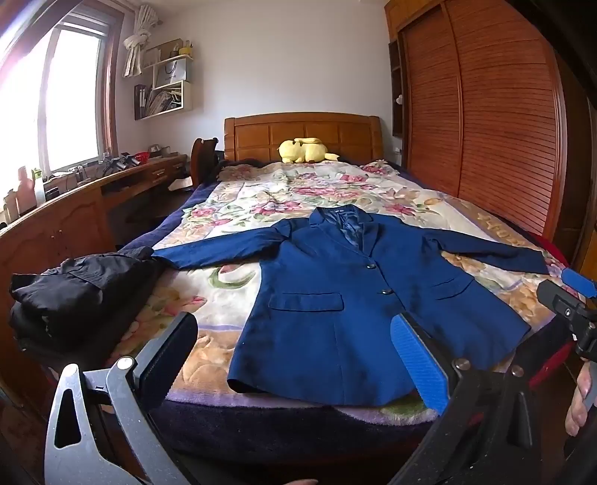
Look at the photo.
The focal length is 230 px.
What is the real-world size of the yellow plush seen at (306, 151) at its longest? Answer: around 378 millimeters
How far is the yellow plush seen at (306, 151) from where the picture was taken? Answer: Somewhere near 1666 millimeters.
